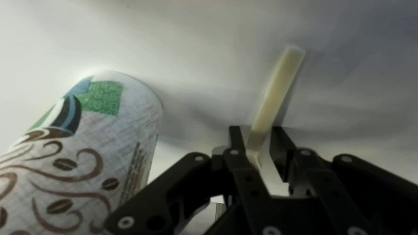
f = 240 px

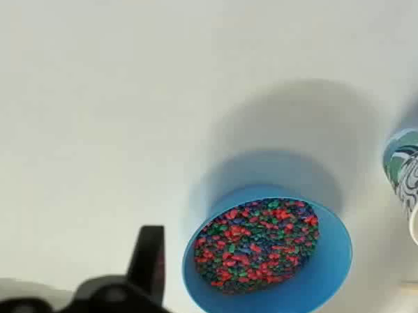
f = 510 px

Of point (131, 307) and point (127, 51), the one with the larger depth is point (127, 51).
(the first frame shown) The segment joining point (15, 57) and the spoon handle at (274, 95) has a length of 17 centimetres.
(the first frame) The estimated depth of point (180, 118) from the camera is 18 centimetres.
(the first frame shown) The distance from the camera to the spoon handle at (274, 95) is 15 centimetres.
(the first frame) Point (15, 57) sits 16 centimetres from the camera.
